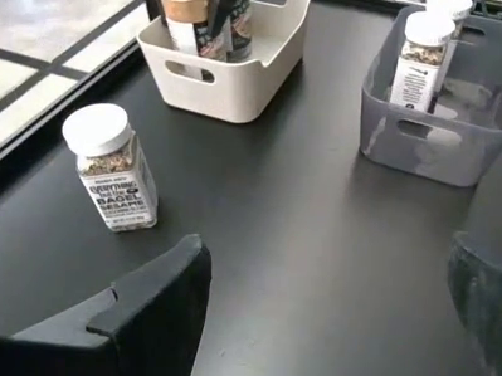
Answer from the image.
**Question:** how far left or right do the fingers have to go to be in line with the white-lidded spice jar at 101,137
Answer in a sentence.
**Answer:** To be in line with the white-lidded spice jar at 101,137, the fingertips should slide 145 mm to the left.

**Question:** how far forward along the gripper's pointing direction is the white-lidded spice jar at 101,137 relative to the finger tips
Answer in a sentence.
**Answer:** The axial distance from the jaws to the white-lidded spice jar at 101,137 is 184 mm.

